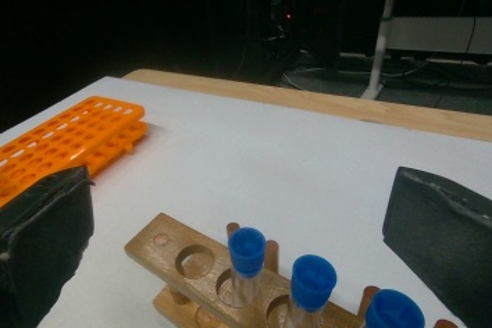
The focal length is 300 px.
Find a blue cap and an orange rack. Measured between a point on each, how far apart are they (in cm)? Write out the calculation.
Blue cap: at (246, 242), depth ≈ 13.6 cm
Orange rack: at (86, 136), depth ≈ 38.9 cm
Offset in the image plane ≈ 18.6 cm
Depth offset = 38.9 − 13.6 = 25.3 cm
Straight-line distance = √(offset in the image plane² + depth offset²) = √(18.6² + 25.3²) = 31.4 cm
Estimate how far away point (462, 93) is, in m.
1.529
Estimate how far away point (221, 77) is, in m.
1.729
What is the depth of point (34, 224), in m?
0.061
